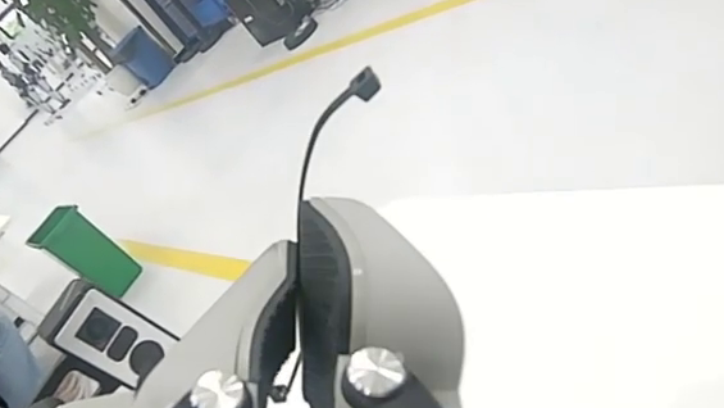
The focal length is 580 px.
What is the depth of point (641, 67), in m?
1.49
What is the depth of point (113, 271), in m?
2.61
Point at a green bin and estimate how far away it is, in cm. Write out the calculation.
Position in the image: (67, 235)
Edges: (44, 220), (130, 286)
Span in the image = √((130 − 44)² + (286 − 220)²) = 108 px
Actual span ≈ 47.6 cm
Depth = focal length × actual span / span in the image = 580 × 47.6 / 108 = 255.6 cm
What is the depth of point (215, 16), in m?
5.11
